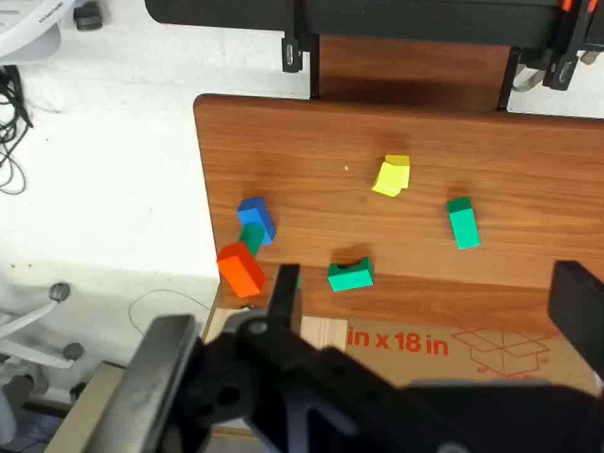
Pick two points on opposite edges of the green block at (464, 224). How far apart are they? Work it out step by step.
Real size ~ 6.7 cm
Opposite edges: (457, 198), (470, 247)
Size in pixels = sqrt((470 - 457)**2 + (247 - 198)**2) = 51 px
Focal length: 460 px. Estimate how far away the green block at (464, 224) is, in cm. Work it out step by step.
Depth = focal length * real size / size in pixels = 460 * 6.7 / 51 = 60.4 cm
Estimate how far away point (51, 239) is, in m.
1.694
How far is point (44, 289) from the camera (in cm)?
185.5
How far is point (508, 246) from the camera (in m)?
0.625
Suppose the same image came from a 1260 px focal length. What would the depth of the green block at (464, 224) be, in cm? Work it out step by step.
Depth = focal length * real size / size in pixels = 1260 * 6.7 / 51 = 165.5 cm
